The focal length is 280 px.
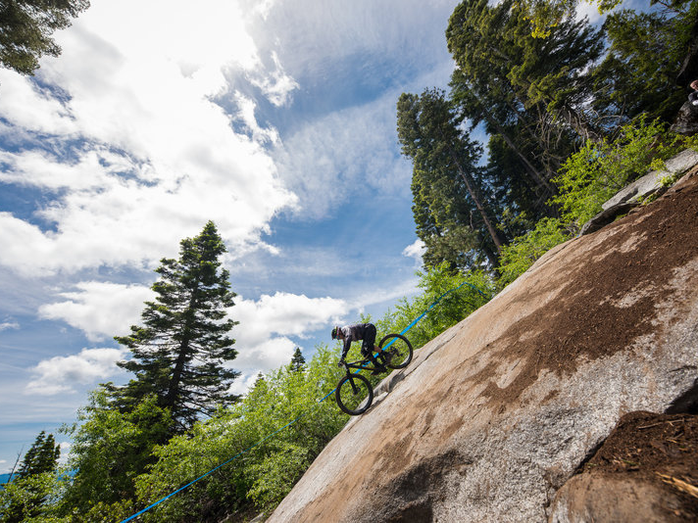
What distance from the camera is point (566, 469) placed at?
2251 mm

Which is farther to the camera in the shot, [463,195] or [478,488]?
[463,195]

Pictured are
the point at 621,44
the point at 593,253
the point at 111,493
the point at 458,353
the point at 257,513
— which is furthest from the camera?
the point at 111,493

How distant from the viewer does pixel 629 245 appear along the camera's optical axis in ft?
12.3

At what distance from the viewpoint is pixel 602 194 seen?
8.78 meters

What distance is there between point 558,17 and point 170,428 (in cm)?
2917

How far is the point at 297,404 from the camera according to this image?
9.79m

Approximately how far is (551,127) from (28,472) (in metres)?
51.9

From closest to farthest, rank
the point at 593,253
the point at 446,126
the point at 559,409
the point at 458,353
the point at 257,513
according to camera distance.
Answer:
the point at 559,409 < the point at 593,253 < the point at 458,353 < the point at 257,513 < the point at 446,126

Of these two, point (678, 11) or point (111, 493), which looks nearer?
point (678, 11)

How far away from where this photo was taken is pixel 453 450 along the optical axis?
3.10m

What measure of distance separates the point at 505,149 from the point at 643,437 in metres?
26.5

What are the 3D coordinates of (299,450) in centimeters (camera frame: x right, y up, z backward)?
(-153, -592, -868)

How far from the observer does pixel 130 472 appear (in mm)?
14818

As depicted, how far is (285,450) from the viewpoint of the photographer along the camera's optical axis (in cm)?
890

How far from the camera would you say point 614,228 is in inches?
189

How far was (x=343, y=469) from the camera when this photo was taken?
493 cm

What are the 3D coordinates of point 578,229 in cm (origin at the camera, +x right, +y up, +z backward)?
(841, 116, -988)

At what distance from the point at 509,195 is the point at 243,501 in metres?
27.9

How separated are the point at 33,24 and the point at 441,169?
79.8ft

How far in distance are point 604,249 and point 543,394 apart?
3.00 m

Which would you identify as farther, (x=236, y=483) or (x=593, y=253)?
(x=236, y=483)

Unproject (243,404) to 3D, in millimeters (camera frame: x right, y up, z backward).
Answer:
(-4457, -6069, -11829)
